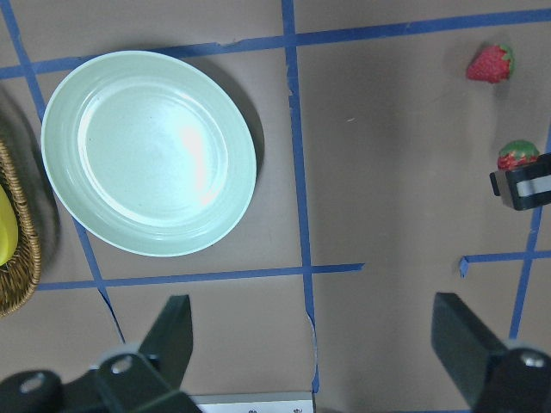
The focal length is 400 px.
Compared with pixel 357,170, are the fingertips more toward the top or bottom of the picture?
bottom
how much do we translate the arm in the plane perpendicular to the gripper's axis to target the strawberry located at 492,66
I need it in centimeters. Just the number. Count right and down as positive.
[15.4, -11.4]
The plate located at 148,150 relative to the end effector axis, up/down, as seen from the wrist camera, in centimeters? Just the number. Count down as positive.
-4.4
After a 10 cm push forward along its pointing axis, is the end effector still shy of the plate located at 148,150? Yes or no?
yes
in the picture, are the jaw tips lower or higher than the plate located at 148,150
lower
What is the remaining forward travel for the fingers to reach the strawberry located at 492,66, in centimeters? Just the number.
19.5
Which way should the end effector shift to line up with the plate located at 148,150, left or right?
left
